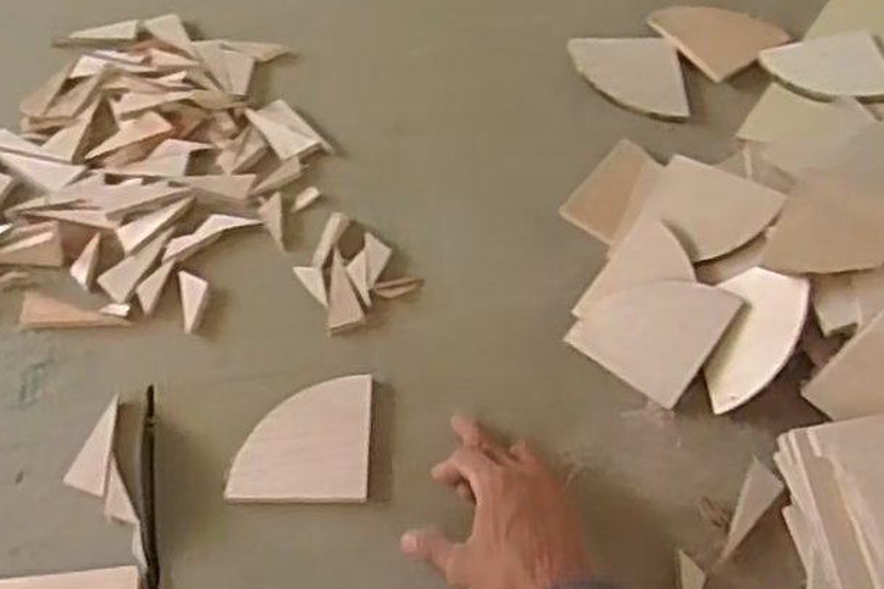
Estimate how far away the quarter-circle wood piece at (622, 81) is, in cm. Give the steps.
Opposite edges: (574, 67), (683, 67)
Real span ≈ 10.2 cm
Span in the image = 683 − 574 = 109 px
Focal length ≈ 940 px
Distance = focal length × real span / span in the image = 940 × 10.2 / 109 = 88.0 cm
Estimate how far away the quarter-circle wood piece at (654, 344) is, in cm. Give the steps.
Opposite edges: (723, 289), (648, 399)
Real span ≈ 10.3 cm
Span in the image = √((723 − 648)² + (399 − 289)²) = 133 px
Distance = focal length × real span / span in the image = 940 × 10.3 / 133 = 72.8 cm
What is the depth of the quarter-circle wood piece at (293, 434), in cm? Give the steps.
Opposite edges: (230, 465), (370, 464)
Real span ≈ 10.3 cm
Span in the image = √((370 − 230)² + (465 − 464)²) = 140 px
Distance = focal length × real span / span in the image = 940 × 10.3 / 140 = 69.2 cm
